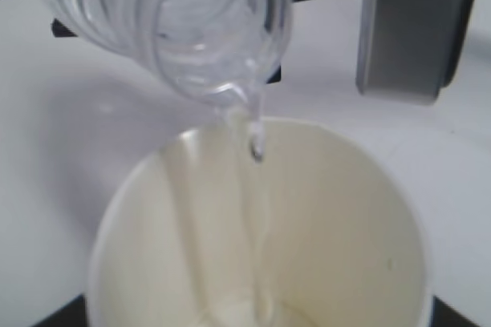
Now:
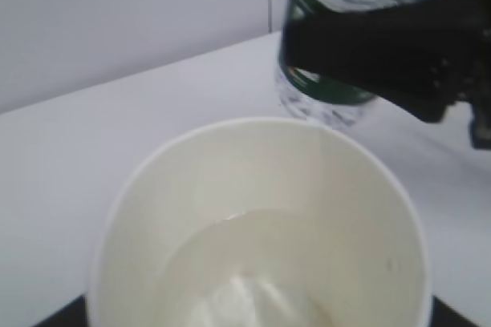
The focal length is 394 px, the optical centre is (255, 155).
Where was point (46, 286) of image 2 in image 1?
out of view
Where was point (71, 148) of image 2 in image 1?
out of view
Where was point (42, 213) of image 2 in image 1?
out of view
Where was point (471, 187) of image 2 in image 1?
[304, 95]
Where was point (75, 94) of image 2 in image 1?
out of view
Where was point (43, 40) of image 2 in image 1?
out of view
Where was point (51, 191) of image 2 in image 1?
out of view
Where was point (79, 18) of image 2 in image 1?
out of view
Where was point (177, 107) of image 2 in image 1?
out of view
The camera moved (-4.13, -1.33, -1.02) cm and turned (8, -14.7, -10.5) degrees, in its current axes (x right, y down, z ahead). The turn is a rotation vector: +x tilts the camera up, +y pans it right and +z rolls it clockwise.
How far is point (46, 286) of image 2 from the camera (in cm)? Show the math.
Match in image 1: out of view, so can't triangulate
Estimated depth ≈ 22.2 cm
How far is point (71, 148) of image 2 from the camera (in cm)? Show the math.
Match in image 1: out of view, so can't triangulate
Estimated depth ≈ 32.4 cm
